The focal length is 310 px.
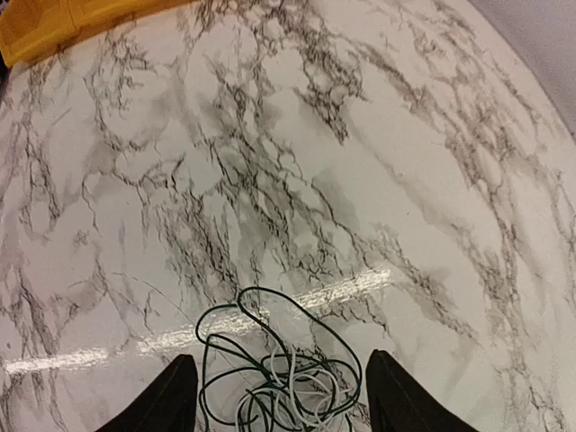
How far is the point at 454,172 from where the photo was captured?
246 mm

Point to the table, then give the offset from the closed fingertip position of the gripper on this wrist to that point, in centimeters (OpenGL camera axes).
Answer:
[270,135], offset (-1.0, 11.7, -16.1)

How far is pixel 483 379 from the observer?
189 millimetres

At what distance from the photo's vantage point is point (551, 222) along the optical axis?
230mm

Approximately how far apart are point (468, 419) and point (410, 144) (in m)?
0.24

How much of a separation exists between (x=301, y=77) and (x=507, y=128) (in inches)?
8.96

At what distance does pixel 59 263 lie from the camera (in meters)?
0.22

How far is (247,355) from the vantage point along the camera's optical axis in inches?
7.85

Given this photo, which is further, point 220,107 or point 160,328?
point 220,107

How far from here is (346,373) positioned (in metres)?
0.20

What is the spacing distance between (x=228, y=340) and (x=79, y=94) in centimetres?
29.8

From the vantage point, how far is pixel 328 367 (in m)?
0.20

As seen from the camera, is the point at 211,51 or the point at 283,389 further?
the point at 211,51

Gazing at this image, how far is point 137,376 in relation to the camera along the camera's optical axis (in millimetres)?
192

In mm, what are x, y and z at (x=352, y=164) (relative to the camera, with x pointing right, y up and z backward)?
(58, 40, -246)

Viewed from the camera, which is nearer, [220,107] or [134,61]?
[220,107]

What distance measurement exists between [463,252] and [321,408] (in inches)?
6.41

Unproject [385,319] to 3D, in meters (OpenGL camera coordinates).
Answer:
(0.076, -0.076, -0.208)
